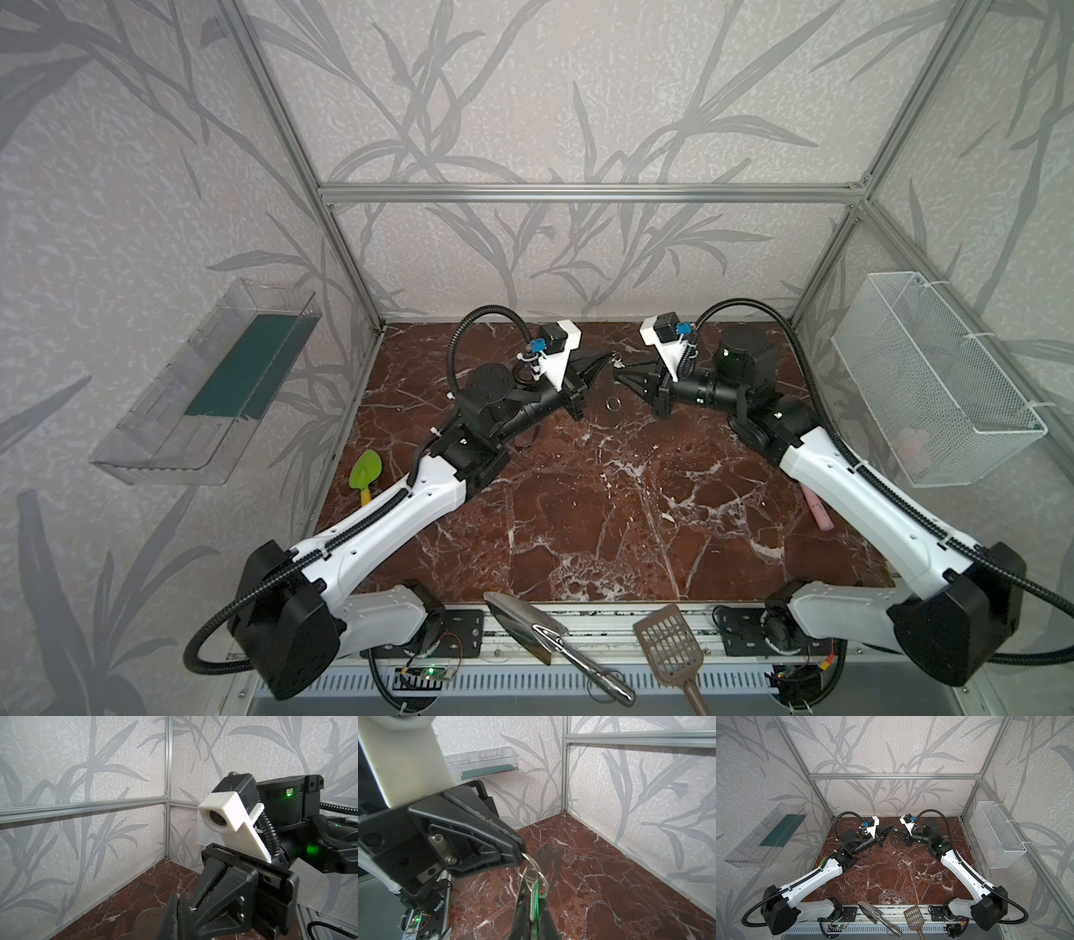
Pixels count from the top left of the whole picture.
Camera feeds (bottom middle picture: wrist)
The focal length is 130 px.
Along the gripper's own axes, the keys at (536, 899) is offset from the fingertips by 0.1 in to the right, 0.5 in up and 0.3 in back.
